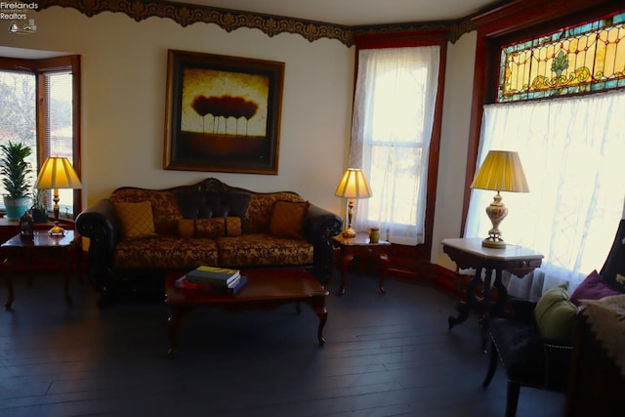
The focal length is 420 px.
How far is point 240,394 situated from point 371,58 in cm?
376

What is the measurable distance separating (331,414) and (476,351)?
4.48 feet

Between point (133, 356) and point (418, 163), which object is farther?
point (418, 163)

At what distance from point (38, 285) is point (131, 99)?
6.68 ft

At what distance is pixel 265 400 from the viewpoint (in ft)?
7.50

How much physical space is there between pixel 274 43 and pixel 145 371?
3571 mm

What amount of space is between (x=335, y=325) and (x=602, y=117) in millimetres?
2456

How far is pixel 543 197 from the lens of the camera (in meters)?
3.36

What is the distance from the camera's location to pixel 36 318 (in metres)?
3.20

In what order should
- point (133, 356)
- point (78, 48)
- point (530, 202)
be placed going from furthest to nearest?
1. point (78, 48)
2. point (530, 202)
3. point (133, 356)

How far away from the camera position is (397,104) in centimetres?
459

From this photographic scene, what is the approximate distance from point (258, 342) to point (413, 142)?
274 cm

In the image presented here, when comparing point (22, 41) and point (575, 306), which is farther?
point (22, 41)

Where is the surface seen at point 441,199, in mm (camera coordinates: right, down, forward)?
(1413, -96, 4570)

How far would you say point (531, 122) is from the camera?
3.47 meters

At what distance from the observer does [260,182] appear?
4781 mm

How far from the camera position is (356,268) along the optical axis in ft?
16.3

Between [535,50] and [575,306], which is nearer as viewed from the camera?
[575,306]

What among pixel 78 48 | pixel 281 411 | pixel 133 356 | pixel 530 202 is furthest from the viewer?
pixel 78 48

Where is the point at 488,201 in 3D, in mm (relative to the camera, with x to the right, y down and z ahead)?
(1636, -63, 3883)

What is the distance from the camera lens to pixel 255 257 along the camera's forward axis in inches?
150

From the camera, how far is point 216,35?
14.7ft

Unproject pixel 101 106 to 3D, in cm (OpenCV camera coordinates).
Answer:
(-218, -105, 431)
